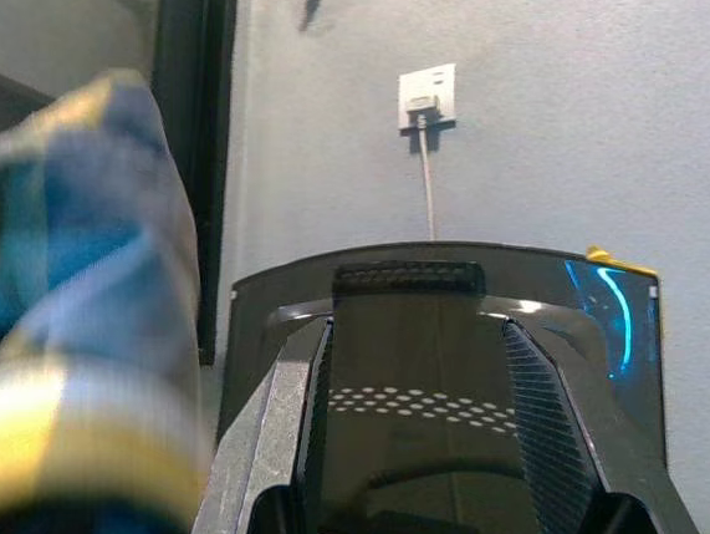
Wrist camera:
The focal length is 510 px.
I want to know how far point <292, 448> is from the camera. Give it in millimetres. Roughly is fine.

72 mm

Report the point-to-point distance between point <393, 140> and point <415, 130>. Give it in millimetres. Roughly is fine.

33 mm

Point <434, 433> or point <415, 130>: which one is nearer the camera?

point <434, 433>

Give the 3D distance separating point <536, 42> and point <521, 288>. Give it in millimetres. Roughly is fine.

371 mm

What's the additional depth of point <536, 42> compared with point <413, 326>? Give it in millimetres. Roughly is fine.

174 mm

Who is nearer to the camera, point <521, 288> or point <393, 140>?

point <521, 288>

